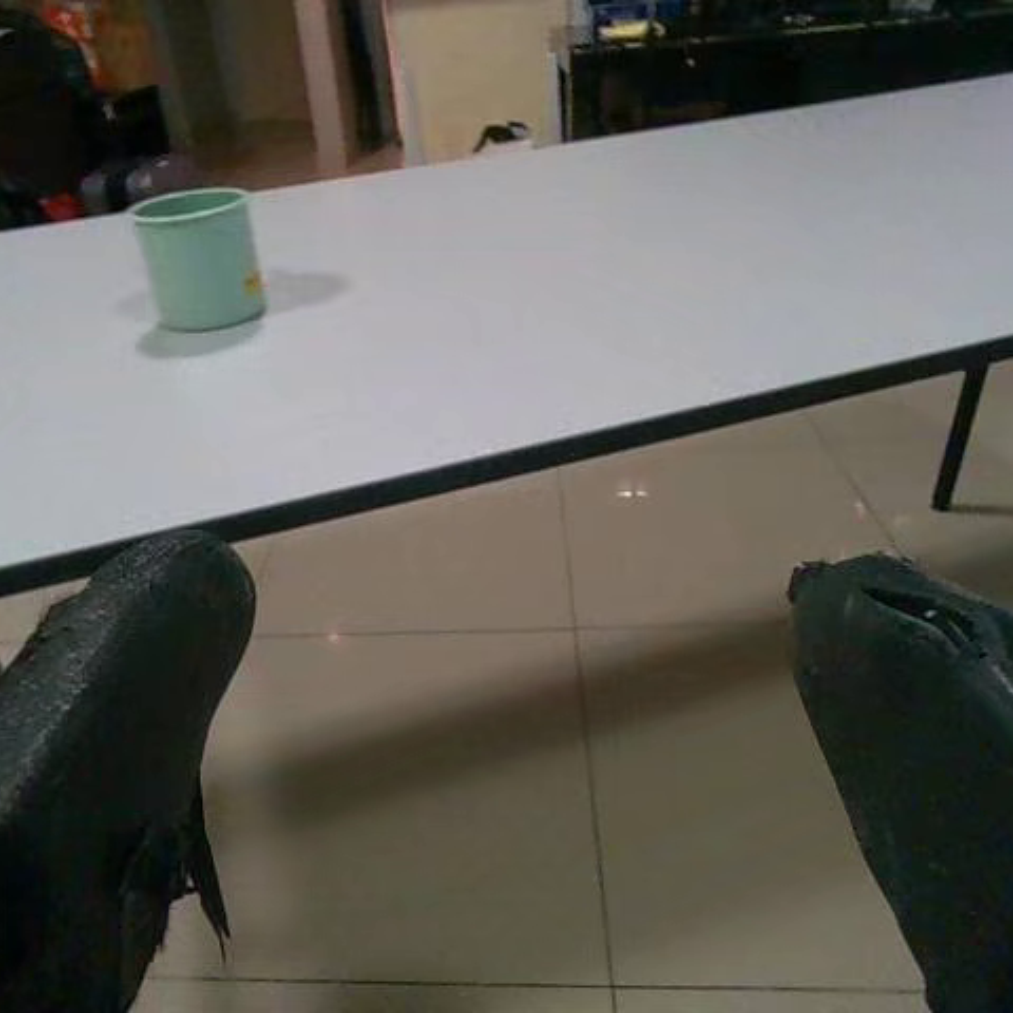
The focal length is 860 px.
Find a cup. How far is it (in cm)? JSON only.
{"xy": [201, 256], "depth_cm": 50.1}
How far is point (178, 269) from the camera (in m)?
0.502
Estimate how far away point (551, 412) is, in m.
0.390
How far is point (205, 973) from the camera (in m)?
0.827
